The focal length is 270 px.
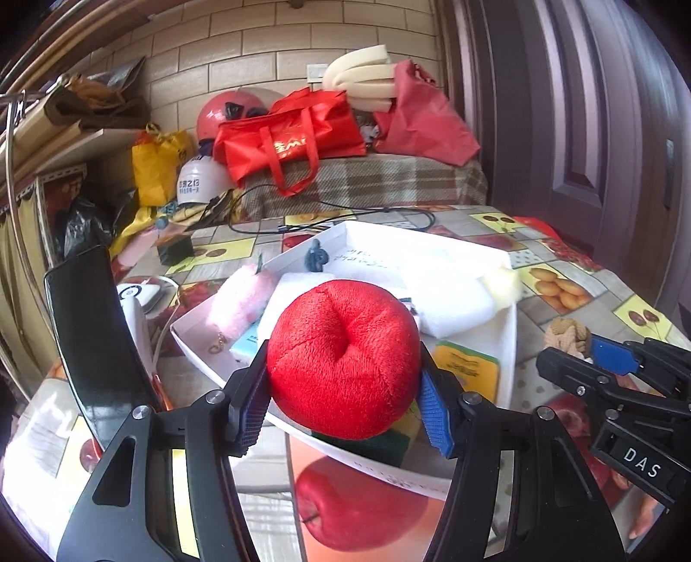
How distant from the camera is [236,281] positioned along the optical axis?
0.682ft

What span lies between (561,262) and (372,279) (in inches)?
13.61

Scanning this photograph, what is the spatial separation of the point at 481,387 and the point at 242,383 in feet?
0.457

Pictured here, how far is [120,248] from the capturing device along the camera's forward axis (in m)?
0.664

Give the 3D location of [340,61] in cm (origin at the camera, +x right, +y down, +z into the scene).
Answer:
(-0.4, -64.5, 57.9)

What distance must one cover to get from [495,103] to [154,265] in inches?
39.08

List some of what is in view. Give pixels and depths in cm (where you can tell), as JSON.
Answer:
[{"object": "red plush apple", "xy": [343, 357], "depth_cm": 8.8}, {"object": "white tray", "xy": [509, 333], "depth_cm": 17.5}, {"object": "black phone", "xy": [93, 346]}]

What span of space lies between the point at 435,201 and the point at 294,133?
1.401 ft

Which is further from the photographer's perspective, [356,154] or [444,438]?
[356,154]

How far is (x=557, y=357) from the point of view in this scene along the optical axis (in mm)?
103

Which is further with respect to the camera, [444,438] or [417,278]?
[417,278]

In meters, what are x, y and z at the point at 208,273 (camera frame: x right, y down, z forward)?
(-0.200, -0.013, 0.364)

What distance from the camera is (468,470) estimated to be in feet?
0.150

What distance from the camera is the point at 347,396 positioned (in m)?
0.080

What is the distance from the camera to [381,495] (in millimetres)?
112

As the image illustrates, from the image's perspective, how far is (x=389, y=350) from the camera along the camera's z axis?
0.089m

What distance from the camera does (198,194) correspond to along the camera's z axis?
690 millimetres

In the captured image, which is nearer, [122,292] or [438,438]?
[438,438]
